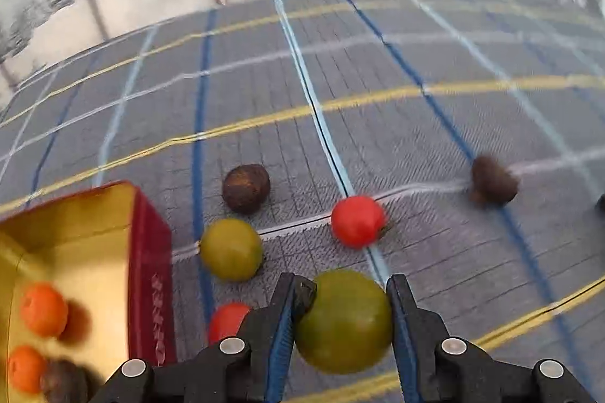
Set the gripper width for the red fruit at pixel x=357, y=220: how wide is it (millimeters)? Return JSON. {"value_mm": 31}
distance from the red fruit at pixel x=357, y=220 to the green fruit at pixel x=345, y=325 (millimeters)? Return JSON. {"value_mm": 96}
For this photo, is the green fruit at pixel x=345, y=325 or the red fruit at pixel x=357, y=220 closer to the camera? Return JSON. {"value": "green fruit"}
